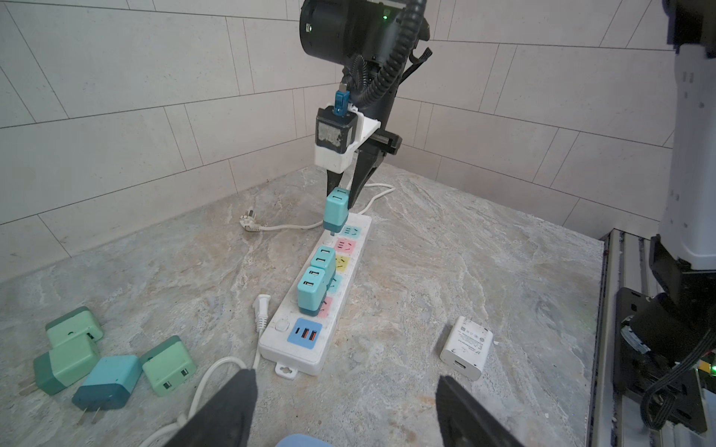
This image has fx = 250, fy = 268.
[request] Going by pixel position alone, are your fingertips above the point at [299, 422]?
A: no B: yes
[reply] B: yes
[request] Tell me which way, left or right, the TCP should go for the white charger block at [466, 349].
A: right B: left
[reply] A: right
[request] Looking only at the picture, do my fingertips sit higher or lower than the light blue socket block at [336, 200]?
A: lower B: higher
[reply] A: lower
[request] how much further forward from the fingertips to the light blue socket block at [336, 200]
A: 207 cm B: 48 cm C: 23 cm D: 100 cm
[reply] C: 23 cm
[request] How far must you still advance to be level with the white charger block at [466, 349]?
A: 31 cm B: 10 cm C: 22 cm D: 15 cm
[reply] D: 15 cm
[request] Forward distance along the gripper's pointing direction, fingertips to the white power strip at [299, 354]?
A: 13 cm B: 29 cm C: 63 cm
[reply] A: 13 cm
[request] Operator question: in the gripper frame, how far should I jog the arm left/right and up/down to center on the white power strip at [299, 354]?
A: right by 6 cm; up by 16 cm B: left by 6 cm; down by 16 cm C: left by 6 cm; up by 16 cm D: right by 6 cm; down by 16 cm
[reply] B: left by 6 cm; down by 16 cm
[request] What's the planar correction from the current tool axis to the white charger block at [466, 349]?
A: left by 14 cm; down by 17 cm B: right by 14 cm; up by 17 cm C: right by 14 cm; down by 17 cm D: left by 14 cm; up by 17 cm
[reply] C: right by 14 cm; down by 17 cm
